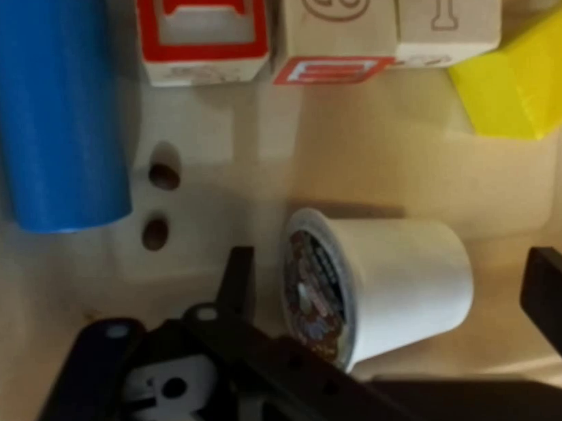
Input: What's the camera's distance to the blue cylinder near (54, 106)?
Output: around 12.4 centimeters
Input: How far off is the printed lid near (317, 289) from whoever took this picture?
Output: around 13.4 centimeters
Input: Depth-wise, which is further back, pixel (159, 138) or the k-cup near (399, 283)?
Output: pixel (159, 138)
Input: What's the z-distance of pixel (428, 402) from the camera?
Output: around 8.8 centimeters
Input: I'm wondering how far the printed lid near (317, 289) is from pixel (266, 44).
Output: around 6.4 centimeters
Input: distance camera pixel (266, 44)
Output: around 12.2 centimeters
